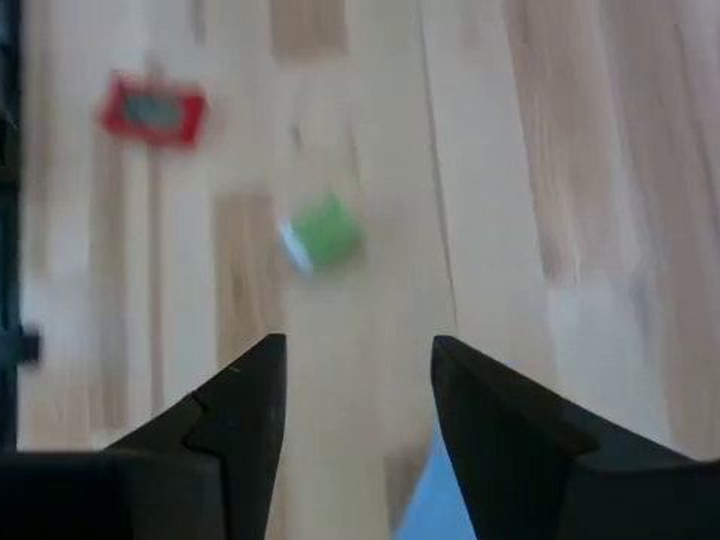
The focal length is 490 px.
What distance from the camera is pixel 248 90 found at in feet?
0.962

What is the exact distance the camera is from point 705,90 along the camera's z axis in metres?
0.251

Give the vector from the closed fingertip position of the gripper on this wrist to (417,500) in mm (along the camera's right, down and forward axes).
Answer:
(25, 83, 110)

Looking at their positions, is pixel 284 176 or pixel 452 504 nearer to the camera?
pixel 452 504

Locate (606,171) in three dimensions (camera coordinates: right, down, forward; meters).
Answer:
(0.121, -0.048, 0.253)

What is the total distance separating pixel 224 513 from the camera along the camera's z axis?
0.194ft

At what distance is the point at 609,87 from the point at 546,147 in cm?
4.2

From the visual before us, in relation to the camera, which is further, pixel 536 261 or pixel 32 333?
pixel 32 333

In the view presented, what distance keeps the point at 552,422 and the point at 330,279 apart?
203 mm

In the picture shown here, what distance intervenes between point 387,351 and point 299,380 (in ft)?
0.165

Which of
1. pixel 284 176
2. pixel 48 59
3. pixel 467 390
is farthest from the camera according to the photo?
pixel 48 59

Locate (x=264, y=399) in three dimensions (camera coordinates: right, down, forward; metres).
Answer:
(-0.015, 0.021, 0.078)

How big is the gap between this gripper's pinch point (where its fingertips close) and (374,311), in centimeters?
15.2

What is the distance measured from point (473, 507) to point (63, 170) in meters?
0.328

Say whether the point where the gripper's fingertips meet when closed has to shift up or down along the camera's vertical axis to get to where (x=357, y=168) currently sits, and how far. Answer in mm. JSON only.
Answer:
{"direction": "up", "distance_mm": 76}

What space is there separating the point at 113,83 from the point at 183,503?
33.7 centimetres

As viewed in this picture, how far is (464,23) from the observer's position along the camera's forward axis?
276 millimetres

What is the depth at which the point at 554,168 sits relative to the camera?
0.257 m

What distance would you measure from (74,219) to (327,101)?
18.0 cm

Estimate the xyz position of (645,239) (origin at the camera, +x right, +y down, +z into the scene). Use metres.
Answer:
(0.135, -0.015, 0.245)

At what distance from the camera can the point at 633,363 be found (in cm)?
23.8

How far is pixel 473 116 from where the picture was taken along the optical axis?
26.8 centimetres

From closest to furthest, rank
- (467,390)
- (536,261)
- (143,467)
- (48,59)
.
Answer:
(143,467) → (467,390) → (536,261) → (48,59)

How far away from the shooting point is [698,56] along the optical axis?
0.254 metres

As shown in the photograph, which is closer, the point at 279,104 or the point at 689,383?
the point at 689,383

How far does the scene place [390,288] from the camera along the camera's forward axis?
0.262 m

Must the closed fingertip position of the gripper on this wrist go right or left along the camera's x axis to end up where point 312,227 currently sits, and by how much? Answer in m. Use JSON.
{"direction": "left", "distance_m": 0.024}
